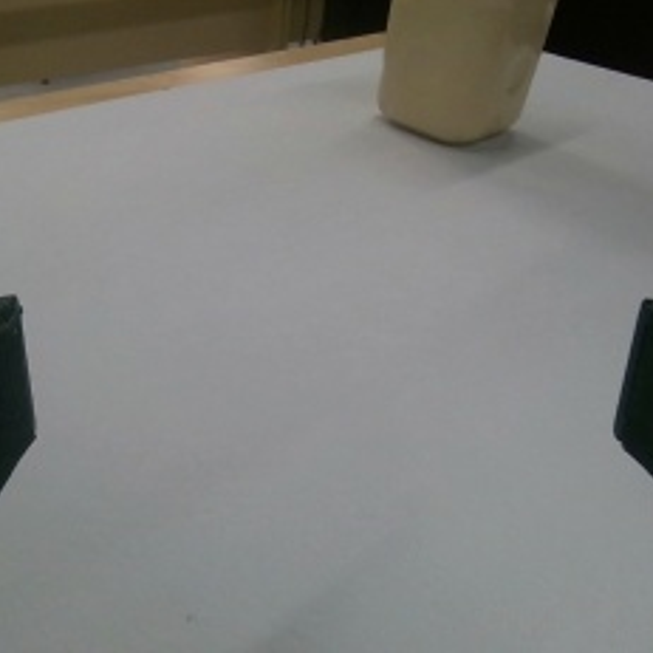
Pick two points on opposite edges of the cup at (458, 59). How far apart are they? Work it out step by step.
Real size: about 9.8 cm
Endpoints: (385, 59), (538, 59)
Size in pixels = 538 - 385 = 153 px
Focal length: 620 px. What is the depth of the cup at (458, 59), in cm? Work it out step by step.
Distance = focal length * real size / size in pixels = 620 * 9.8 / 153 = 39.7 cm
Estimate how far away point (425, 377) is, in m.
0.231
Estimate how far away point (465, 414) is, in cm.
21.7
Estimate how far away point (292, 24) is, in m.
1.888
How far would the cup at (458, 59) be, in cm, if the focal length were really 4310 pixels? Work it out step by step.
Distance = focal length * real size / size in pixels = 4310 * 9.8 / 153 = 276.1 cm
